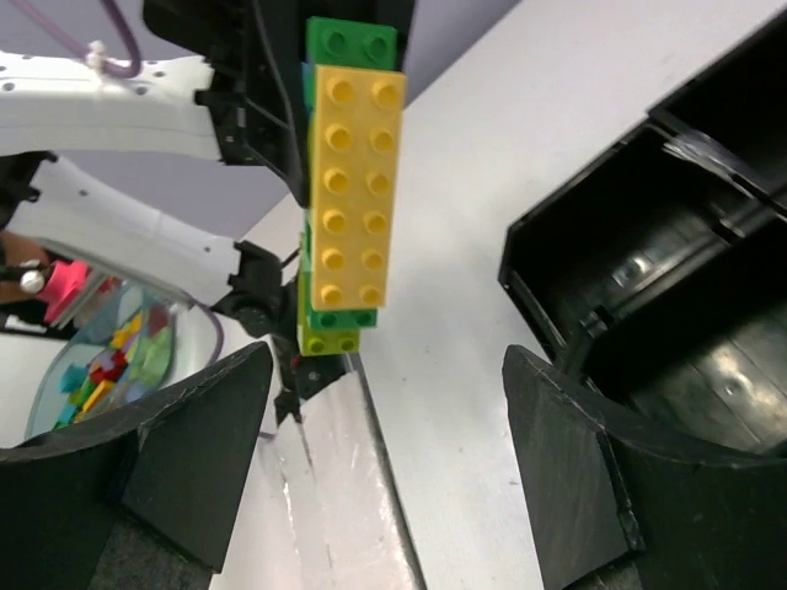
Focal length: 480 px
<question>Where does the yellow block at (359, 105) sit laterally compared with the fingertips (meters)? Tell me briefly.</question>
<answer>Should be 0.011 m left.</answer>
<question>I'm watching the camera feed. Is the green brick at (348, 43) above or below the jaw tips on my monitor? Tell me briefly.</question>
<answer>The green brick at (348, 43) appears above the jaw tips in the camera image.</answer>
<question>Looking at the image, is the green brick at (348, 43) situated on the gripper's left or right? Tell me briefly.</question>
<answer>Left, judging by the image.</answer>
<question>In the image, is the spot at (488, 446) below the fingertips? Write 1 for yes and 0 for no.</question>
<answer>1.</answer>
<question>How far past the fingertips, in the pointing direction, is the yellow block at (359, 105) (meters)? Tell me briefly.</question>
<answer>0.080 m or so.</answer>
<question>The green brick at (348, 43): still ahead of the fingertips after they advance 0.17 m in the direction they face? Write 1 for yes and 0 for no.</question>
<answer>0</answer>
